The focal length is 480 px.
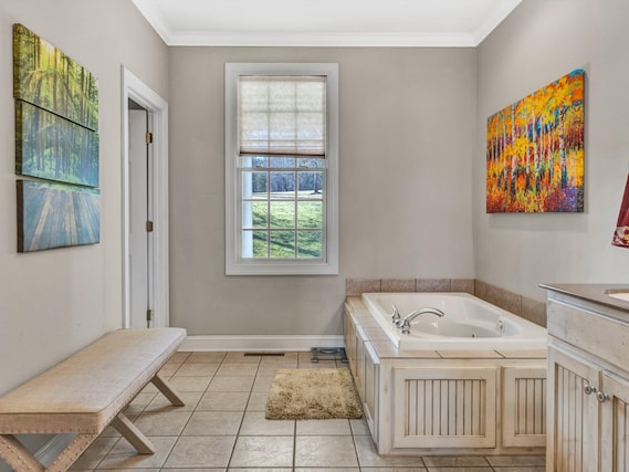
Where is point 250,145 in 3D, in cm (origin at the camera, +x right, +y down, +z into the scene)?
(-53, -75, 396)

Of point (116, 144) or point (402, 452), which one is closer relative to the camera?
point (402, 452)

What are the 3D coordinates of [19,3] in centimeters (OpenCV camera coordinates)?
(-116, -92, 189)

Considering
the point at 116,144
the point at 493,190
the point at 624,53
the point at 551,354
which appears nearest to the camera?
the point at 551,354

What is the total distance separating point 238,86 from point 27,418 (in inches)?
118

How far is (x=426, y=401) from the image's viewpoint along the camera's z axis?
227 cm

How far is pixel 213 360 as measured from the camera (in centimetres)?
377

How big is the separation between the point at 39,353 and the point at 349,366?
6.98 ft

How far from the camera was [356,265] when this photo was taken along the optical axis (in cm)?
401

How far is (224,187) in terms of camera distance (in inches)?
156

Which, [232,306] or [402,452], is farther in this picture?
[232,306]

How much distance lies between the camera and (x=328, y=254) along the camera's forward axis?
400cm

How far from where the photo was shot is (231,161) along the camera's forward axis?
3.96m

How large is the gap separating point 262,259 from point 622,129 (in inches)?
108

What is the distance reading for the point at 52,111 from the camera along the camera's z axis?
2.07m

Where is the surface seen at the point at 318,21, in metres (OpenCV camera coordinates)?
(0.03, -1.65, 3.66)

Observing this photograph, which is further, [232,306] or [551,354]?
[232,306]

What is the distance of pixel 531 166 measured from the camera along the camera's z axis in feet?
9.51

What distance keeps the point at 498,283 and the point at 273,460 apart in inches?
83.9

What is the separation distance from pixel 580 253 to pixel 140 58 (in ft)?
9.85

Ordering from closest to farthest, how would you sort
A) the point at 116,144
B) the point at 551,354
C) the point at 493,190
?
the point at 551,354
the point at 116,144
the point at 493,190

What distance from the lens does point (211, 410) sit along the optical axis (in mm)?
2811

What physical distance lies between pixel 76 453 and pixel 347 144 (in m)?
2.96
